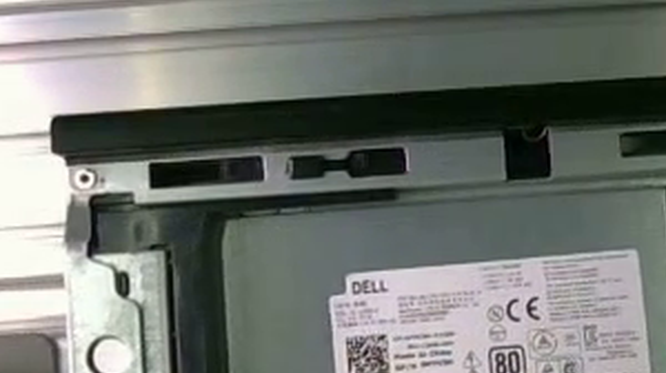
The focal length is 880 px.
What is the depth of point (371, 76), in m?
0.379
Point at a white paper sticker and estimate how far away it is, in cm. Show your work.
Pixel: (498, 347)
Opposite edges: (336, 363), (646, 334)
Size in pixels = sqrt((646 - 336)**2 + (363 - 334)**2) = 311 px
Real size ~ 7.7 cm
Distance from the camera = focal length * real size / size in pixels = 880 * 7.7 / 311 = 21.8 cm
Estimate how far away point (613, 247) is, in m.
0.217
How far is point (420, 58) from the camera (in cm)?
38.0
